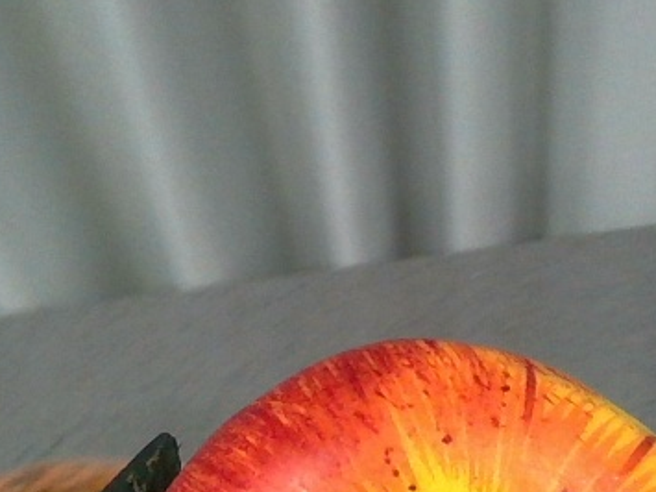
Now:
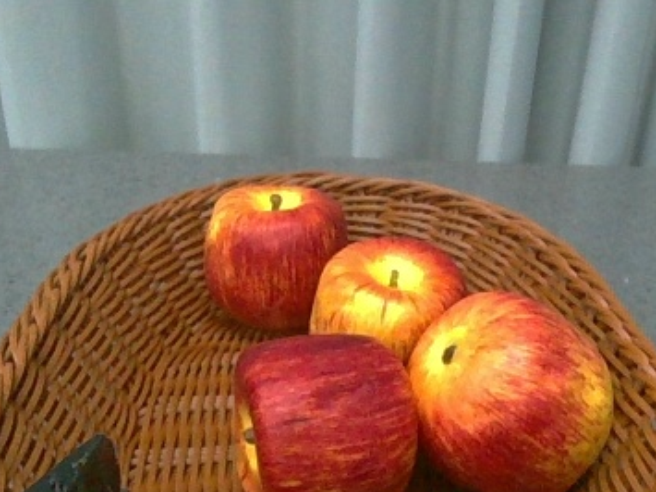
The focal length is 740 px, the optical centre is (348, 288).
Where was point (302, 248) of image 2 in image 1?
out of view
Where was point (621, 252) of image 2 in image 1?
hidden
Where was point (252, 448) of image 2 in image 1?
out of view
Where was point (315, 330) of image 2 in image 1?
out of view
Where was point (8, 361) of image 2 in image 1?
out of view
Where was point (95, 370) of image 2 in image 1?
out of view
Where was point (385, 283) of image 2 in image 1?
out of view
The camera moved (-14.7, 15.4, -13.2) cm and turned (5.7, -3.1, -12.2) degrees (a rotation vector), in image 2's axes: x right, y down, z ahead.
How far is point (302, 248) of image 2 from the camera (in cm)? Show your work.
Same point in image 1: out of view, so can't triangulate
Depth by eye ~ 32.9 cm
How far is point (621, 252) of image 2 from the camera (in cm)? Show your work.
Same point in image 1: hidden, so can't triangulate
Depth by eye ~ 49.2 cm
